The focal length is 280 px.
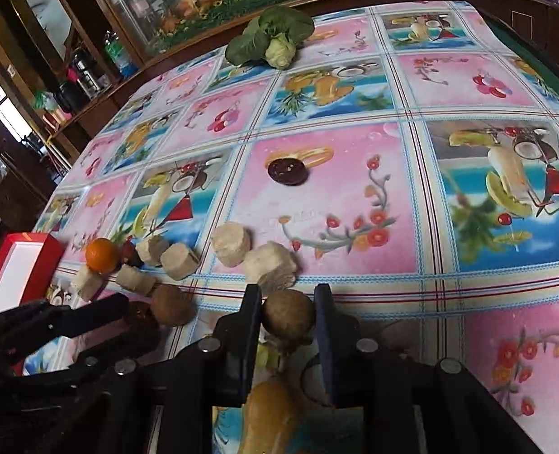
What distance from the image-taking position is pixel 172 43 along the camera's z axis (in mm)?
1128

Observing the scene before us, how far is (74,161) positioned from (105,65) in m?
0.982

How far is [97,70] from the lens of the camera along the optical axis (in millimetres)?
1340

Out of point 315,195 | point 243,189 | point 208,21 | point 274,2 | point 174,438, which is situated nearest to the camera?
point 174,438

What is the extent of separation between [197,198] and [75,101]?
1795 mm

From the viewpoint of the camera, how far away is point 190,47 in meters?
1.100

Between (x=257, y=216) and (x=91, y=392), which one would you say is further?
(x=257, y=216)

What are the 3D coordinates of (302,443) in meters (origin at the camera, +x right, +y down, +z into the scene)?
(0.010, 0.097, 0.096)

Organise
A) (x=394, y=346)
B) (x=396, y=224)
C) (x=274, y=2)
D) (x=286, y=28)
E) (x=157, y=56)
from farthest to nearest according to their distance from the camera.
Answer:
(x=157, y=56) > (x=274, y=2) > (x=286, y=28) > (x=396, y=224) > (x=394, y=346)

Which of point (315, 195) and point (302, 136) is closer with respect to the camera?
point (315, 195)

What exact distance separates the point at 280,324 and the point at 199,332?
6.7 cm

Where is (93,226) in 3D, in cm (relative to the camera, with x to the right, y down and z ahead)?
(-21.9, 0.0, 27.6)

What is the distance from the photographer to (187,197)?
0.755ft

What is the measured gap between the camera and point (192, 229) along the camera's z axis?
0.670 feet

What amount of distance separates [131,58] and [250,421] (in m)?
1.656

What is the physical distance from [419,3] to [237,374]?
1.783ft

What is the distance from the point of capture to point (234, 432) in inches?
4.24

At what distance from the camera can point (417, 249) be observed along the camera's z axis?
0.435 ft

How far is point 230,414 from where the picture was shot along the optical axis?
114mm

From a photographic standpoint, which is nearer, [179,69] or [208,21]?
[179,69]

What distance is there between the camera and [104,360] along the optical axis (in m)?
0.111

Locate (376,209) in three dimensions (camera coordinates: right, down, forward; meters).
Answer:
(0.057, -0.010, 0.157)

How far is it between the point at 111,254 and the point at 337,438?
0.684ft
